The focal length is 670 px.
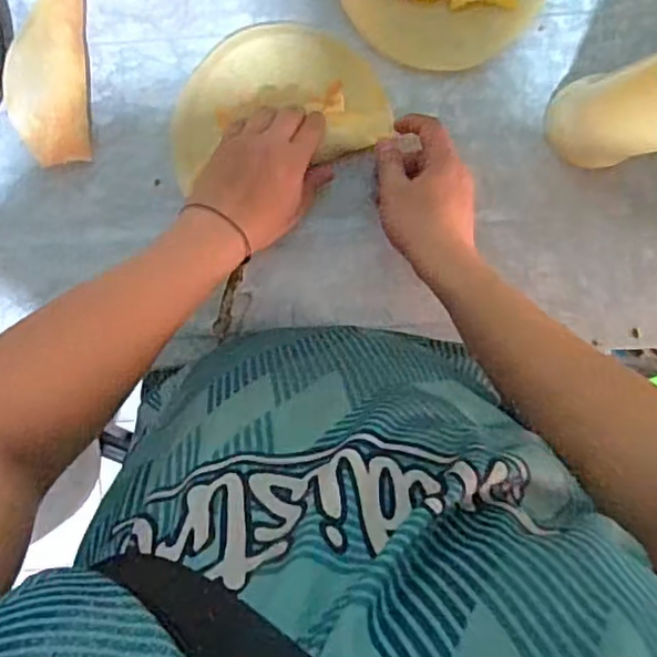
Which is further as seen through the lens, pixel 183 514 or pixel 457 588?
pixel 183 514

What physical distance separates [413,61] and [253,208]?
213 mm

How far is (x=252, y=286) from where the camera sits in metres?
0.585

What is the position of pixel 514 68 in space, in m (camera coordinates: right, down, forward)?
(0.158, -0.226, 0.580)

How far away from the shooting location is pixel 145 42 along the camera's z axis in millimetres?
549

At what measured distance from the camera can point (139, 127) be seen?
0.559 meters

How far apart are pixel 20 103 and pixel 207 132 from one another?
0.155 meters

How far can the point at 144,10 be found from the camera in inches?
21.48

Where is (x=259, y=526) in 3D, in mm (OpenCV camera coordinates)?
(-30, 80, 283)

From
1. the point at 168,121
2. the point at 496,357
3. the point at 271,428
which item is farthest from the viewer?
the point at 168,121

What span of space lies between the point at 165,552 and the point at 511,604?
136mm

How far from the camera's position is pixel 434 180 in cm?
51.2

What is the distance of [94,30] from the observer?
0.542m

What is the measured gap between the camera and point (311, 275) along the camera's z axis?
593mm

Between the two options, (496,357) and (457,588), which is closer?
(457,588)

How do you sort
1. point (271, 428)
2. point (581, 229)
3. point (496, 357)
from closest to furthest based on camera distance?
point (271, 428) → point (496, 357) → point (581, 229)

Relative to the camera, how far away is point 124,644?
0.654 feet

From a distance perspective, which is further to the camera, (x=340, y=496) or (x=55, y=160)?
(x=55, y=160)

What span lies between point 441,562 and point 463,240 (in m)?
0.294

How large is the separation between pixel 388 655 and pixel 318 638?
0.023 m

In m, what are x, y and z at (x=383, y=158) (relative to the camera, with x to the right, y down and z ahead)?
(0.043, -0.137, 0.537)

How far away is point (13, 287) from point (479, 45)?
18.07 inches

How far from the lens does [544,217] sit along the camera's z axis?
0.609 metres
